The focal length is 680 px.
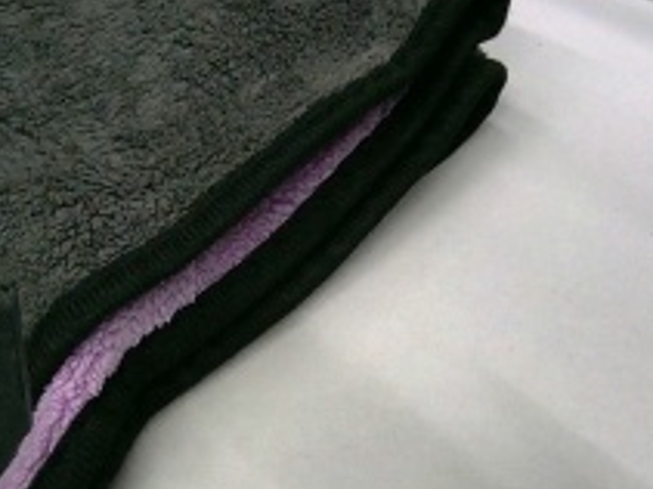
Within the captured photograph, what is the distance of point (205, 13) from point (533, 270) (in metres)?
0.108

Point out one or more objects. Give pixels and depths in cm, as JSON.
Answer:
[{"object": "towel", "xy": [17, 177], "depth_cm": 15.6}]

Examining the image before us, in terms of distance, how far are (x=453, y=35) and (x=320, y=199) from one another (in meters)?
0.050

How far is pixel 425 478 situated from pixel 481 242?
0.056 metres

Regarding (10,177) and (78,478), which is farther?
(10,177)

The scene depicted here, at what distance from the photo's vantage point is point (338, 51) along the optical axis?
16.4cm

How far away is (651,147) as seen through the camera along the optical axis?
0.167 metres

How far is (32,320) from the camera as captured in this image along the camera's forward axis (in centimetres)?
12.8

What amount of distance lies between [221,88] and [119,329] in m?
0.066

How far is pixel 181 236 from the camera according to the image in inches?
5.29

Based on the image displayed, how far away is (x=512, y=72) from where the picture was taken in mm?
187

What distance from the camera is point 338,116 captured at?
5.73 inches

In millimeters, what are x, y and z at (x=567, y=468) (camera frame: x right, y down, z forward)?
(44, 41, 125)

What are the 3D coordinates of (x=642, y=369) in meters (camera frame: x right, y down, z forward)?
(0.062, 0.025, 0.134)

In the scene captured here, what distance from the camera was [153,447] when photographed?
0.135 meters

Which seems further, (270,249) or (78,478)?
(270,249)

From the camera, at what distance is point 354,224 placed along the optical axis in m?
0.155
